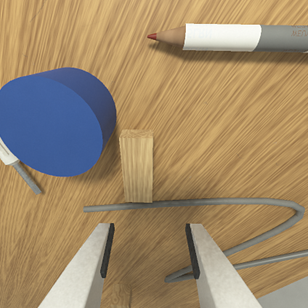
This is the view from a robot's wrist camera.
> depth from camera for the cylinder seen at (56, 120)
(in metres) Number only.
0.094
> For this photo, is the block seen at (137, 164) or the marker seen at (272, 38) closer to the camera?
marker
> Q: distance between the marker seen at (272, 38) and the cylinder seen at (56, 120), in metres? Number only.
0.122
